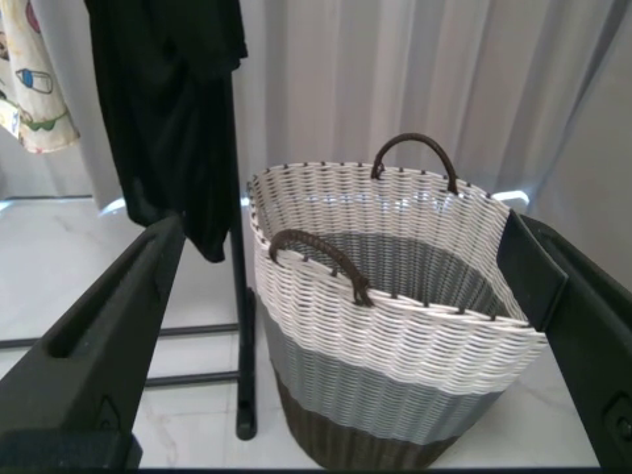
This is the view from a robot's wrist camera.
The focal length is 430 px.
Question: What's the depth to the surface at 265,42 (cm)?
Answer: 124.1 cm

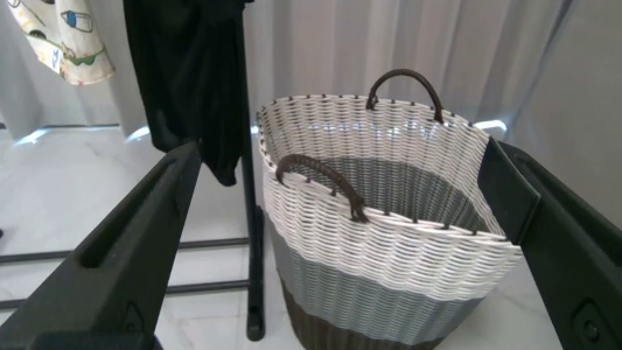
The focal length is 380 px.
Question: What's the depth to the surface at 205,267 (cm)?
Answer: 95.2 cm

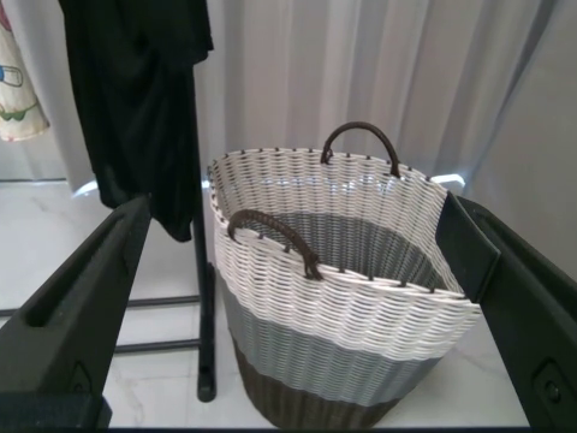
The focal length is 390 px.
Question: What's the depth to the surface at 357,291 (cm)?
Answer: 48.2 cm

